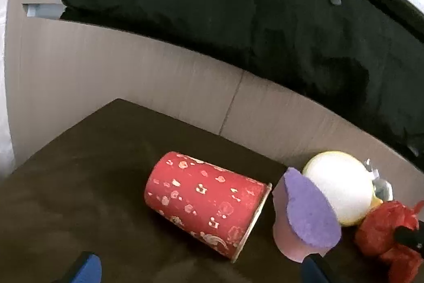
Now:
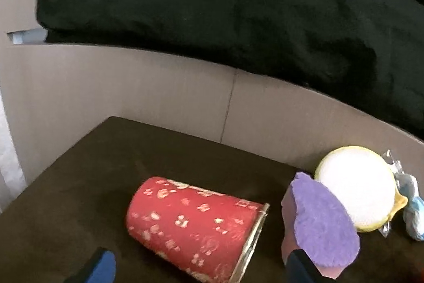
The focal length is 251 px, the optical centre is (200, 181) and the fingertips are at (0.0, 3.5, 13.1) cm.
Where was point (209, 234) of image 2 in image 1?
[225, 200]
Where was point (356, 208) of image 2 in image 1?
[337, 203]
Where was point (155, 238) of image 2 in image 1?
[174, 202]
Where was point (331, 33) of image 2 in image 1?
[333, 51]
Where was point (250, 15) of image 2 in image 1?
[266, 25]
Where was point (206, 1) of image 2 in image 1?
[229, 6]
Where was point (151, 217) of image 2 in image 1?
[172, 184]
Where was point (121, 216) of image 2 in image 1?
[138, 185]
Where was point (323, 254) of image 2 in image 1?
[310, 235]
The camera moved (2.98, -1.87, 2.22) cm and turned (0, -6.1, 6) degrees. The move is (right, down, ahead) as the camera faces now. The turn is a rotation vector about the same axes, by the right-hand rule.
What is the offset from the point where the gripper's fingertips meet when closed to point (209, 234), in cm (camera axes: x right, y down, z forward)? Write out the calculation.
Same point in image 1: (225, 200)
Lens distortion: small
Without the rotation = (225, 200) rotated by (0, 6.1, -6) degrees = (254, 196)
Shift in x = 254 - 209 = 45 px
Pixels from centre = 254 - 200 = 54 px
Depth = (focal length * move right - pixels from centre * move ahead) / shift = (251 * 2.98 - 54 * 2.22) / 45 = (747.98 - 119.88) / 45 = 628.1 / 45 = 14.0 cm
Right of the camera = (x - centre x) * depth / focal length = (209 - 200) * 14.0 / 251 = 0.5 cm
Down from the camera = (y - centre y) * depth / focal length = (234 - 181) * 14.0 / 251 = 3.0 cm
From the fingertips = (right, down, depth) - fingertips = (0.5, 3.0, 14.0) - (0.0, 3.5, 13.1) = (0.5, -0.5, 0.9) cm
Would the fingertips close on that exact spot? maybe
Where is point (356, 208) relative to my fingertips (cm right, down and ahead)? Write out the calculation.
Same point in image 1: (337, 203)
Lens distortion: too large to triangulate
Estimated depth: about 22.7 cm
Right of the camera: about 16.5 cm
Down from the camera: about 2.8 cm
From the fingertips = (right, down, depth) - fingertips = (16.5, 2.8, 22.7) - (0.0, 3.5, 13.1) = (16.5, -0.7, 9.6) cm
Would the fingertips close on that exact spot? no
